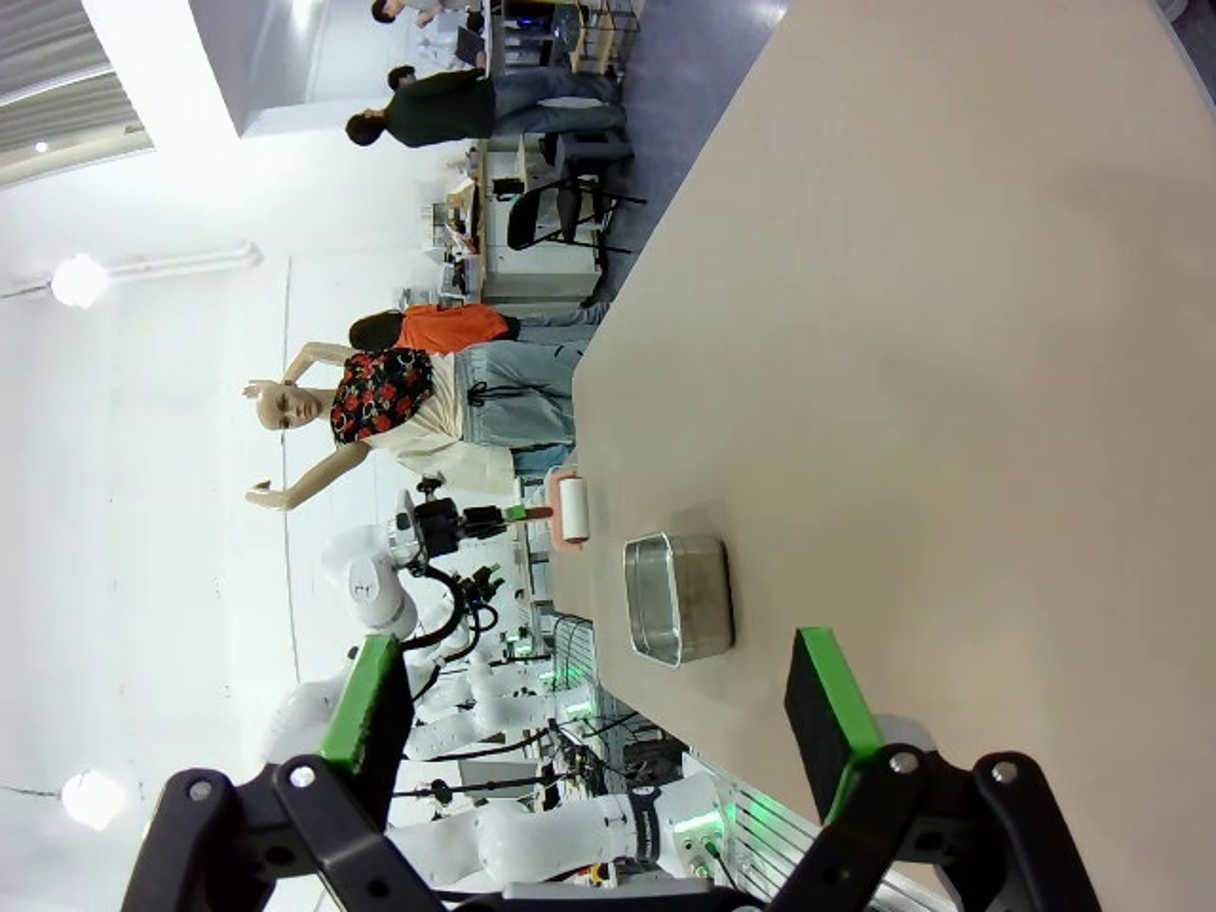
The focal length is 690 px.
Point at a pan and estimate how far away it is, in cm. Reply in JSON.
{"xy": [679, 595], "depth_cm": 59.3}
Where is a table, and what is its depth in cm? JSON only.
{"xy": [912, 285], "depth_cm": 34.8}
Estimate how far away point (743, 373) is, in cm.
56.6
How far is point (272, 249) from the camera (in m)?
4.546
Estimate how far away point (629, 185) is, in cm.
372.5
